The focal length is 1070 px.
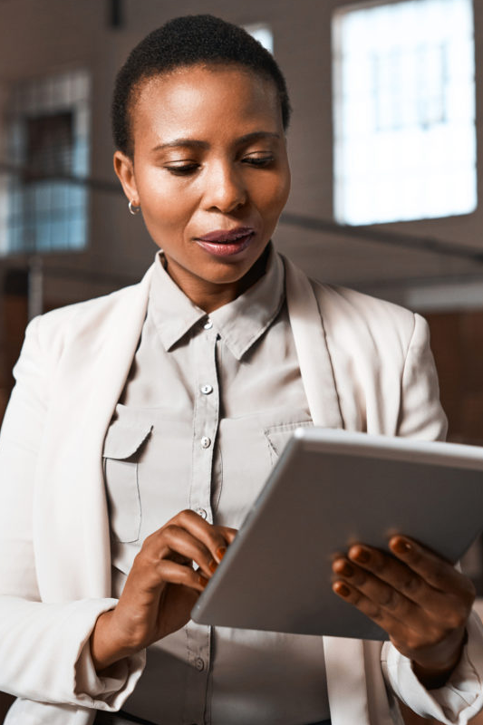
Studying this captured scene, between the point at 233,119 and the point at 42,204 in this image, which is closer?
the point at 233,119

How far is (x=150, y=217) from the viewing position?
1.05 meters

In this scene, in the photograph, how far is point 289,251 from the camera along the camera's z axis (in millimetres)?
8065

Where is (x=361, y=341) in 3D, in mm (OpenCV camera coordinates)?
(121, -22, 1091)

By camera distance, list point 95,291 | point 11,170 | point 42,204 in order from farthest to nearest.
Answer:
point 42,204, point 95,291, point 11,170

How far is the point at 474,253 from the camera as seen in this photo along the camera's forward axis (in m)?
6.73

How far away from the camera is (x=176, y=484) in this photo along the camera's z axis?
3.44 ft

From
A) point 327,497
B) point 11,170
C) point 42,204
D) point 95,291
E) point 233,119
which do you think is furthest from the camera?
point 42,204

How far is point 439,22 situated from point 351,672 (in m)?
6.88

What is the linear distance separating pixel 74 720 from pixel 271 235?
0.51 meters

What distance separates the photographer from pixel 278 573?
84 centimetres

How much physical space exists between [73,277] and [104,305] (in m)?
6.59

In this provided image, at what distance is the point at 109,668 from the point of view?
3.27 feet

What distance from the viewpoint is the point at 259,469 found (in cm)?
104

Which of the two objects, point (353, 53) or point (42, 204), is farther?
point (42, 204)

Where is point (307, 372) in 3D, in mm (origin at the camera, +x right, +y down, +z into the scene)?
(66, 9, 1070)

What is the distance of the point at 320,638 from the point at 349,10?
23.8 feet

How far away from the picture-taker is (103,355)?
3.63ft

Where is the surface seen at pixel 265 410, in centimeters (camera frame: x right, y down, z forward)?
(2, 5, 107)

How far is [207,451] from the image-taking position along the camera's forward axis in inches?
41.0

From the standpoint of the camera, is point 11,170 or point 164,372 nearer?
point 164,372

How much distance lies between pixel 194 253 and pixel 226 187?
8cm

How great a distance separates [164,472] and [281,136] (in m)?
0.35
